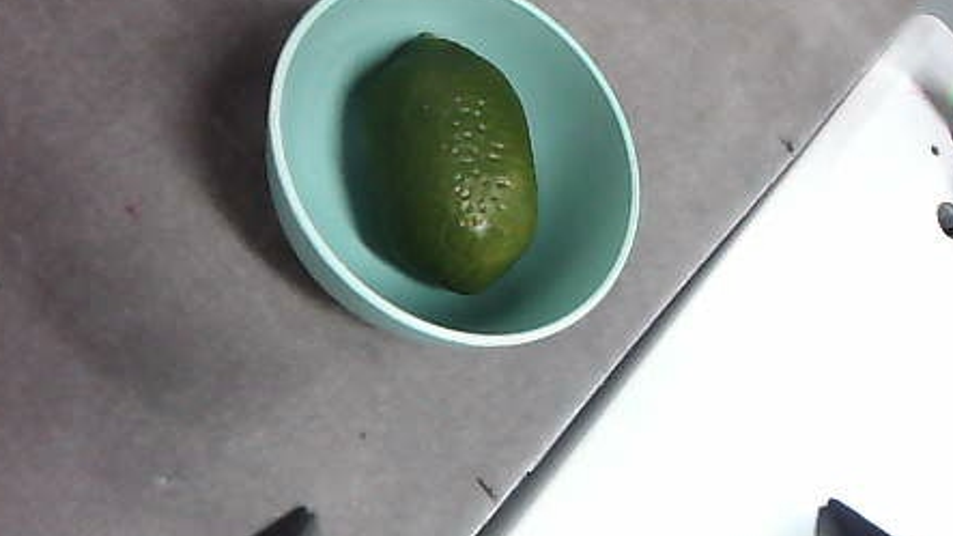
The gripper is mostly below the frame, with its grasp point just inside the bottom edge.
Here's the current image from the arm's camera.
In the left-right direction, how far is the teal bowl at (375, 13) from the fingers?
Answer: Left 0.063 m
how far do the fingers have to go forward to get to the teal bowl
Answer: 0.214 m
